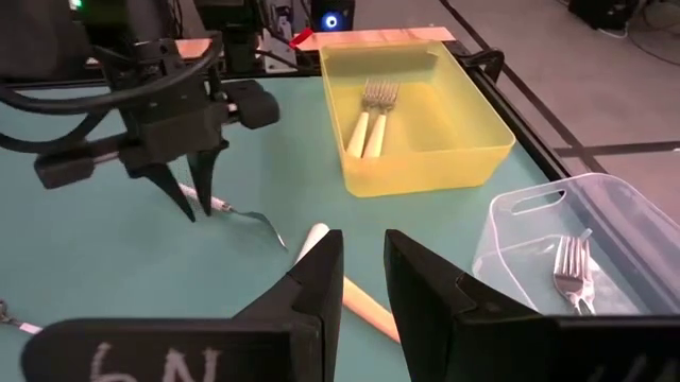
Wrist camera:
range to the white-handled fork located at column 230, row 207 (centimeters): 37
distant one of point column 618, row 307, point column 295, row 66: point column 295, row 66
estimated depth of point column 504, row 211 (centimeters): 30
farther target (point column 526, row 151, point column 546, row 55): point column 546, row 55
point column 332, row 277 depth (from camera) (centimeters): 7
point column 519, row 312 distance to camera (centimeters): 6
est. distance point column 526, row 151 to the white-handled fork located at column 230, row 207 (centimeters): 37
